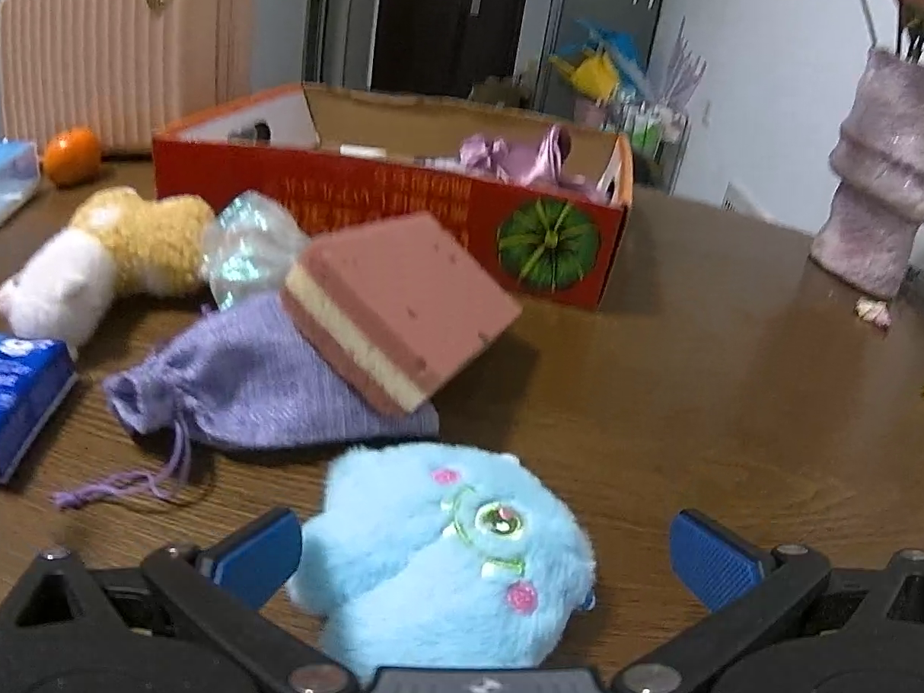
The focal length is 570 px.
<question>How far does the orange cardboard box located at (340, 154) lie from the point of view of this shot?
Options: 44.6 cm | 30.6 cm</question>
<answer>30.6 cm</answer>
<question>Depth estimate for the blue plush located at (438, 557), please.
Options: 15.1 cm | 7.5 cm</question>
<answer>15.1 cm</answer>
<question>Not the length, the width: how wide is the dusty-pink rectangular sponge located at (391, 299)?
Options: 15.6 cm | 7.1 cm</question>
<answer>7.1 cm</answer>
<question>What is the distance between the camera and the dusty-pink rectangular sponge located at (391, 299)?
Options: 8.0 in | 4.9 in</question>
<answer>8.0 in</answer>
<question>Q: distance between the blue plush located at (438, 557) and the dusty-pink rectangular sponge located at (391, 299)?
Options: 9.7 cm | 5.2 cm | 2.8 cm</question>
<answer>9.7 cm</answer>
